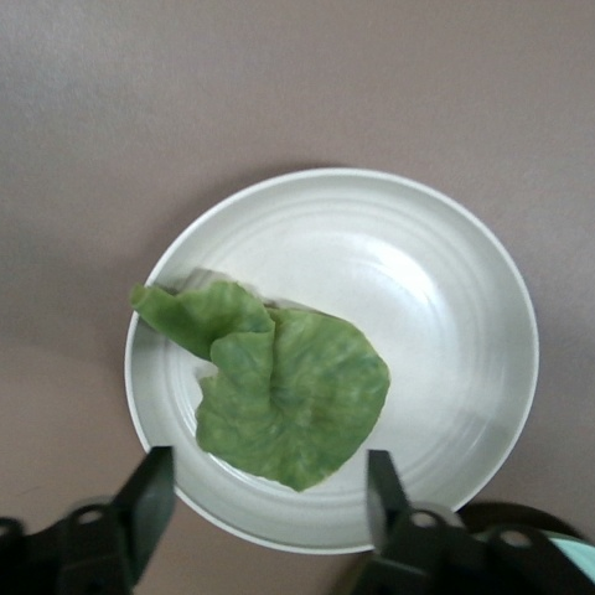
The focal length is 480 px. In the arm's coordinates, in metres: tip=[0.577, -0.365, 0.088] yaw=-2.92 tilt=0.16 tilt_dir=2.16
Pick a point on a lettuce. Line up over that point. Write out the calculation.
Lettuce: at (291, 403)
Going straight down, the gripper lands at: (270, 393)
Gap right in the picture ≈ 0.011 m
Gap up in the picture ≈ -0.008 m
Picture right, in the arm's axes = (cos(yaw), sin(yaw)) = (cos(-2.92), sin(-2.92)) = (-0.976, -0.220)
Picture up, in the arm's axes = (-sin(yaw), cos(yaw)) = (0.220, -0.976)
Move = gap right · picture right + gap up · picture up = 0.011 · (-0.976, -0.220) + (-0.008) · (0.220, -0.976) = (-0.012, 0.005) m
Target = tip + move = (0.577, -0.365) + (-0.012, 0.005) = (0.565, -0.360) m
Length of the move = √((-0.012)² + 0.005²) = 0.013 m
Lined up to begin with (within 0.02 m)? 0.013 < 0.02, so yes
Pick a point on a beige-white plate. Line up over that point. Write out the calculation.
Beige-white plate: at (366, 247)
Going straight down, the gripper lands at: (270, 393)
Gap right in the picture ≈ 0.049 m
Gap up in the picture ≈ 0.070 m
Picture right, in the arm's axes = (cos(yaw), sin(yaw)) = (cos(-2.92), sin(-2.92)) = (-0.976, -0.220)
Picture up, in the arm's axes = (-sin(yaw), cos(yaw)) = (0.220, -0.976)
Move = gap right · picture right + gap up · picture up = 0.049 · (-0.976, -0.220) + 0.070 · (0.220, -0.976) = (-0.032, -0.079) m
Target = tip + move = (0.577, -0.365) + (-0.032, -0.079) = (0.545, -0.444) m
Length of the move = √((-0.032)² + (-0.079)²) = 0.085 m
Lined up to begin with (within 0.02 m)? 0.085 ≥ 0.02, so no
